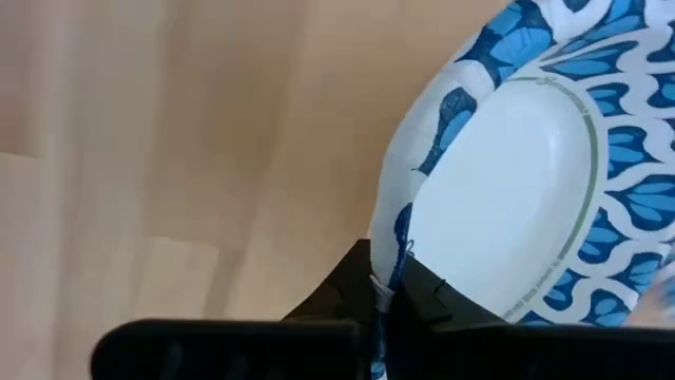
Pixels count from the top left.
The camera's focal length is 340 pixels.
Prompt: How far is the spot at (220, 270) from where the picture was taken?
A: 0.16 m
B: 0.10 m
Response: A

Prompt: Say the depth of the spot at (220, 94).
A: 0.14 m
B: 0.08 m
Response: A

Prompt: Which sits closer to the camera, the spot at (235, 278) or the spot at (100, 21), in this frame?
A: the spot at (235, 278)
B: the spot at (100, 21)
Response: B

